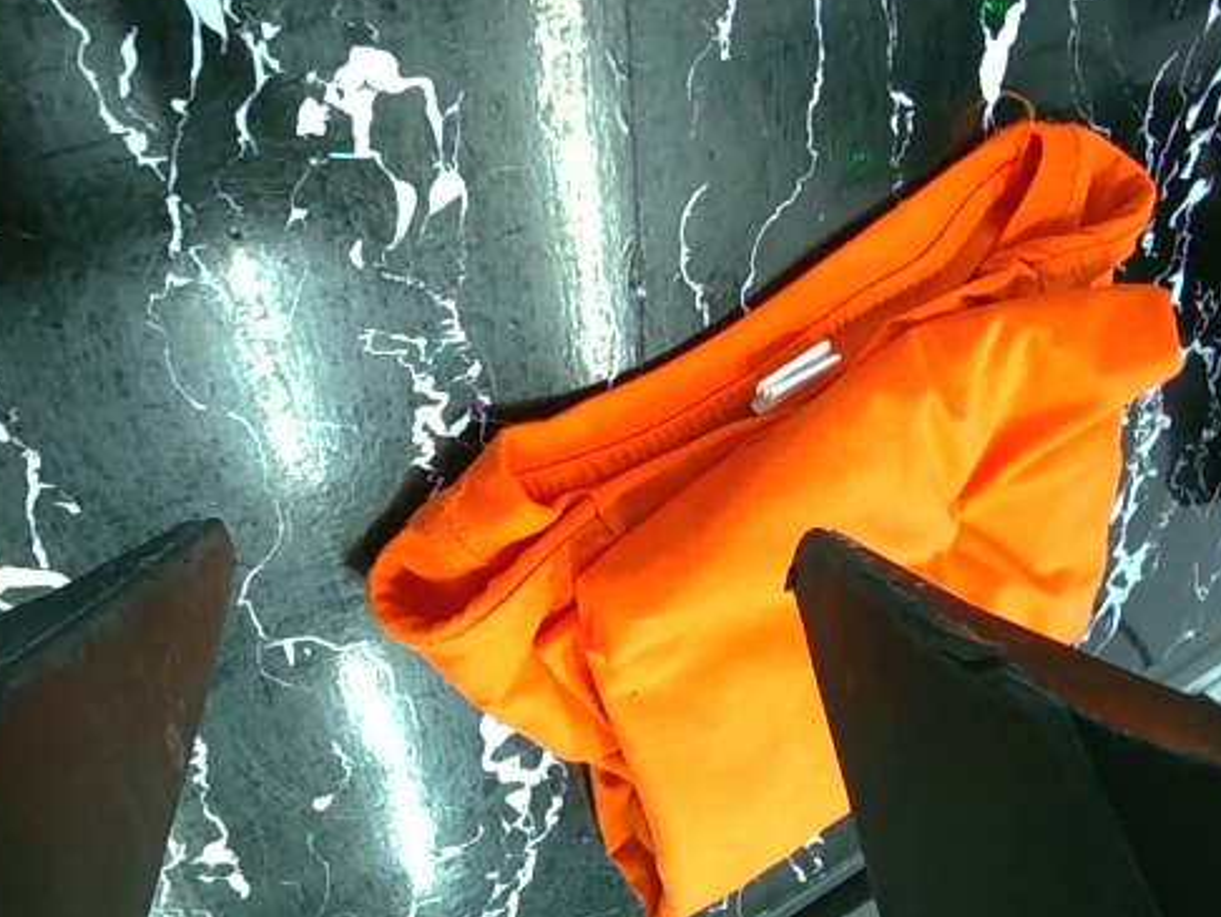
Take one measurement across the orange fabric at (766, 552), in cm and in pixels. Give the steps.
Actual span ≈ 21.6 cm
Endpoints: (526, 734), (1124, 284)
Apparent span = sqrt((1124 - 526)^2 + (734 - 284)^2) = 748 px
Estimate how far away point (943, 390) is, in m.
0.275
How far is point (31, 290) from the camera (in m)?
0.186
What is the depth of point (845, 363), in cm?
27.6
